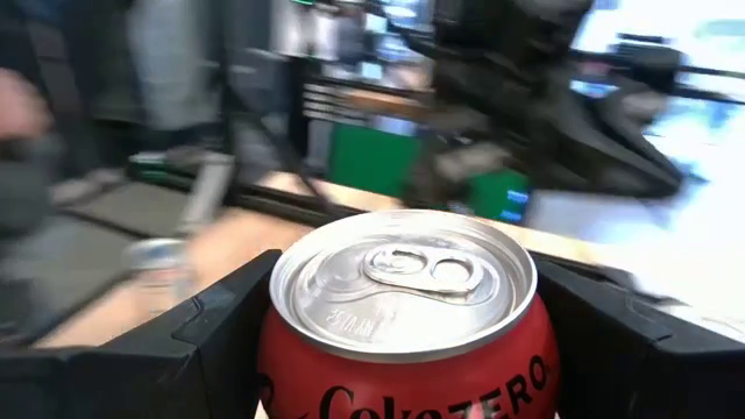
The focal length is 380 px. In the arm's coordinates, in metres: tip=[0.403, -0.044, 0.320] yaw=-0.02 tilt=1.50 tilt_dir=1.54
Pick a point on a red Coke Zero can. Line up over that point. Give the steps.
Red Coke Zero can: pixel (401, 279)
Where the gripper would land: (406, 270)
Error right in the picture ≈ -0.005 m
Error up in the picture ≈ -0.026 m
Picture right, in the arm's axes = (cos(yaw), sin(yaw)) = (cos(-0.02), sin(-0.02)) = (1.000, -0.020)
Picture up, in the arm's axes = (-sin(yaw), cos(yaw)) = (0.020, 1.000)
Move = error right × picture right + error up × picture up = -0.005 × (1.000, -0.020) + (-0.026) × (0.020, 1.000) = (-0.006, -0.026) m
Goal = tip + move = (0.403, -0.044) + (-0.006, -0.026) = (0.397, -0.070) m
Distance to move = √((-0.006)² + (-0.026)²) = 0.027 m
Lined up to begin with (within 0.02 m)? 0.027 ≥ 0.02, so no
